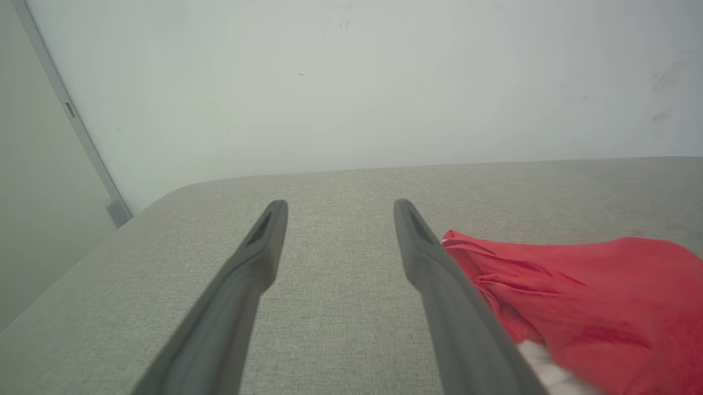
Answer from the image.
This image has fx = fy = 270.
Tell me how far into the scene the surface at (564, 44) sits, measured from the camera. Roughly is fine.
approximately 22 inches

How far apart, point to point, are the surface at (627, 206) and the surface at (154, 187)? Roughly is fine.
approximately 41 inches

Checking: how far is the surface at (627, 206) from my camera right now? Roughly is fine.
approximately 13 inches

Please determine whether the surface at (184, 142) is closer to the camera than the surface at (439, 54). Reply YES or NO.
NO

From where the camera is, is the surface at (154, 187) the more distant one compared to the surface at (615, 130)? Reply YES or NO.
YES

